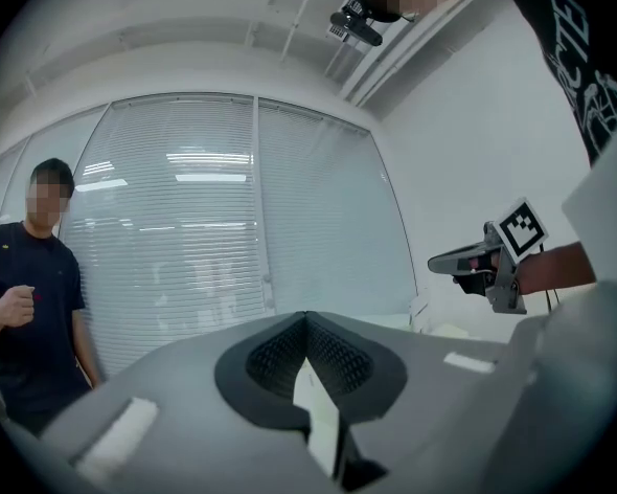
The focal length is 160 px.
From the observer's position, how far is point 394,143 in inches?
53.32

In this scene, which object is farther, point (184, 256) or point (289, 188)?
point (289, 188)

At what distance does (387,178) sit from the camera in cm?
122.3

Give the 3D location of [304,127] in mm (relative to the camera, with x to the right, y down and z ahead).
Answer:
(-29, -854, 951)

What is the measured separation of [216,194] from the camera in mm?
638

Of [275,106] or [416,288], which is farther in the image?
[416,288]

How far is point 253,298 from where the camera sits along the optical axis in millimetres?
623

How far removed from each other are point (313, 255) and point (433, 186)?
3.955 feet

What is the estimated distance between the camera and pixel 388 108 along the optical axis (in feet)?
4.521

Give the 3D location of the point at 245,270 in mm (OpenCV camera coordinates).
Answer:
(-264, 100, 633)

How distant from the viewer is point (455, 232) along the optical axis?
938 millimetres

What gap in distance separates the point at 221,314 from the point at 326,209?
72.5 centimetres

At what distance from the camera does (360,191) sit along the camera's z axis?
102.5cm

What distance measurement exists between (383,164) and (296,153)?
87.4 cm

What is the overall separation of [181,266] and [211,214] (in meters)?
0.252

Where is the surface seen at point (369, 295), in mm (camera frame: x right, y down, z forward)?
(356, 288, 872)

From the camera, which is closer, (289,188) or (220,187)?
(220,187)

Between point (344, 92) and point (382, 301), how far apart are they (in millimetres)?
1997

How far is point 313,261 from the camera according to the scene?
76.8cm

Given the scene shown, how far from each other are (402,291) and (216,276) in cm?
112.5

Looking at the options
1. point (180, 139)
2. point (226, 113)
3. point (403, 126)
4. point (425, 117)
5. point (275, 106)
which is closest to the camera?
point (180, 139)

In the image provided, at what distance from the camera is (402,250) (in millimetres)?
1090

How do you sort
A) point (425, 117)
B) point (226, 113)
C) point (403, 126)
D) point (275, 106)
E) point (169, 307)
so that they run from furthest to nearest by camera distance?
point (403, 126) → point (425, 117) → point (275, 106) → point (226, 113) → point (169, 307)
